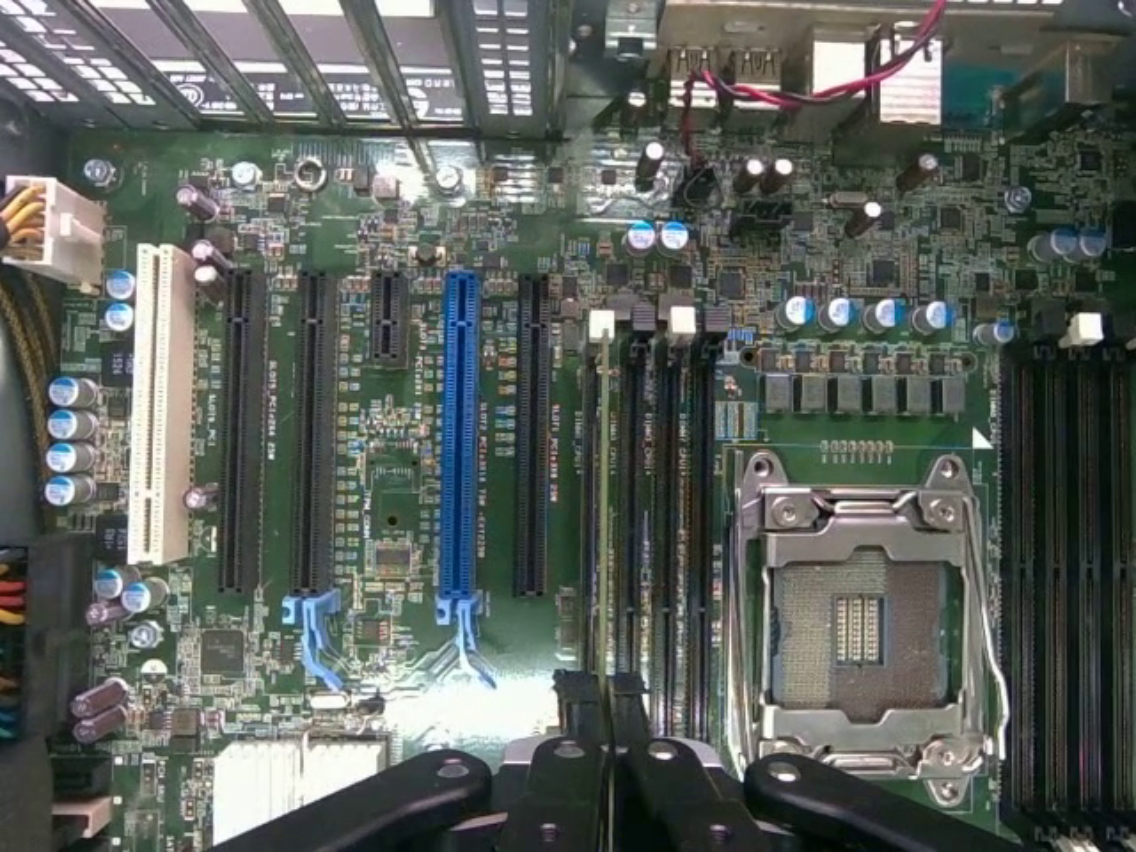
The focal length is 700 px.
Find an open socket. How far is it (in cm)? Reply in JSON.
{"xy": [859, 611], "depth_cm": 20.0}
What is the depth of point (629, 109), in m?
0.201
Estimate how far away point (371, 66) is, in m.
0.169
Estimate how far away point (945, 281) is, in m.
0.207
